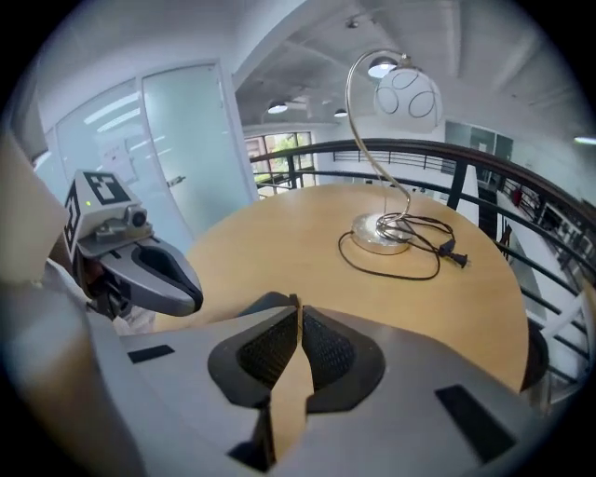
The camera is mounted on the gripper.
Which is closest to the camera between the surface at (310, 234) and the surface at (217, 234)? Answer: the surface at (310, 234)
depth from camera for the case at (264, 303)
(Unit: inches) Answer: roughly 6.9 inches
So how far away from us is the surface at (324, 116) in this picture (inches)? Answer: roughly 165.3 inches
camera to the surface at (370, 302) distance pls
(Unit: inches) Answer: roughly 8.0 inches
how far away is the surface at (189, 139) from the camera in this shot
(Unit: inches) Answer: roughly 45.3 inches
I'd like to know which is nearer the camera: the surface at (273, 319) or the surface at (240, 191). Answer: the surface at (273, 319)
